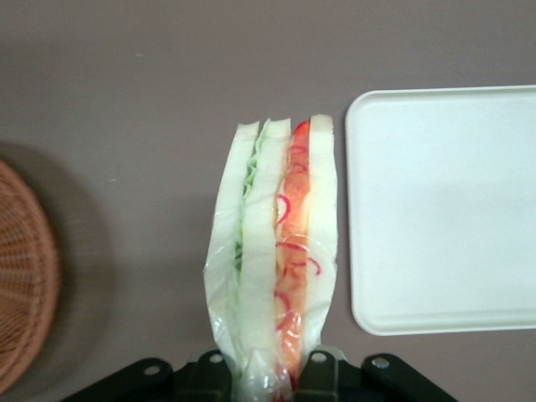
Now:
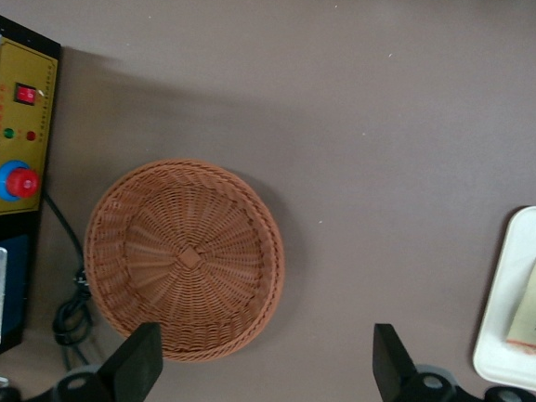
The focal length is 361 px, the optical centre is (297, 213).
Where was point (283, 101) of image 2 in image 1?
[27, 35]
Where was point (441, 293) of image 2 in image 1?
hidden
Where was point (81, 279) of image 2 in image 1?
out of view
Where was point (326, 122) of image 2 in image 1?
[89, 50]
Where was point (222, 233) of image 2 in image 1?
out of view
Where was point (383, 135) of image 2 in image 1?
[164, 50]
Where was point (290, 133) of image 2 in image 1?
[46, 74]
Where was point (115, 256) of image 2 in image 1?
out of view
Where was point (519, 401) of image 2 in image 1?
on the gripper
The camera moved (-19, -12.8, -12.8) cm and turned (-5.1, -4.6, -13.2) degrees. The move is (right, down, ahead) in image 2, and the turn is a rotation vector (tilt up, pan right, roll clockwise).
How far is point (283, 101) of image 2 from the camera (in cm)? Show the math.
In image 1: (27, 35)
Lens distortion: small
Without the rotation = (27, 35) rotated by (5.1, 4.6, 13.2) degrees = (107, -51)
Shift in x = 107 − 283 = -176 px
Pixels from centre = 107 − 297 = -190 px
Depth = (focal length × move right − pixels from centre × move ahead) / shift = (361 × (-19) − (-190) × (-12.8)) / (-176) = (-6859 − 2432) / (-176) = -9291 / (-176) = 52.8 cm
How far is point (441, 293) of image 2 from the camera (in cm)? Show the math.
In image 1: hidden, so can't triangulate
Depth ≈ 53.2 cm
